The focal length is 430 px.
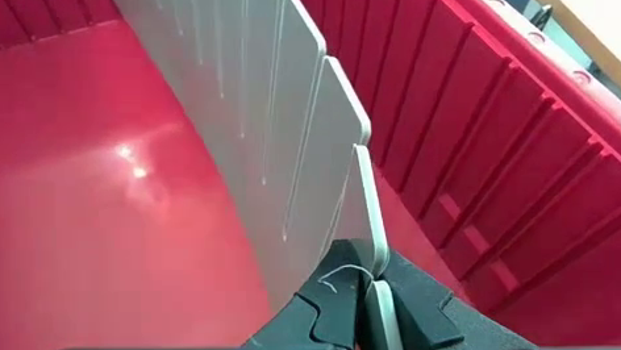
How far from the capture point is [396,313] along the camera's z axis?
0.073 metres

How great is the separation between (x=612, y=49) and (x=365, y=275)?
0.532 metres

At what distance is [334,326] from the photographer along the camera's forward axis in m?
0.063

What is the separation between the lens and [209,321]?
0.833 ft

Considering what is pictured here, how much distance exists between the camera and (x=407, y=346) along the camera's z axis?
6.7cm

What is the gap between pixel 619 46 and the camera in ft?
1.553

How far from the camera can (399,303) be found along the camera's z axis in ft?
0.238

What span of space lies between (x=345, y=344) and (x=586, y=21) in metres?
0.580

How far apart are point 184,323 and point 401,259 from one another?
0.659ft

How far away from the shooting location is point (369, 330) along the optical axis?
0.271ft

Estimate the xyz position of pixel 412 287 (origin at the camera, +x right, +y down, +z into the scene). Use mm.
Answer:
(19, 21, 77)

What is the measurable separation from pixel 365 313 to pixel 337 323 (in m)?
0.023

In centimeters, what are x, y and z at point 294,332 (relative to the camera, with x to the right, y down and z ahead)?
(-0.2, 2.3, 6.2)

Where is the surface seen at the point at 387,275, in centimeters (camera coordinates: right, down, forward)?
(1.5, 2.0, 8.4)

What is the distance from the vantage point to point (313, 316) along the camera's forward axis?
6.7 centimetres

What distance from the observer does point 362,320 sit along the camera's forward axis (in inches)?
3.36
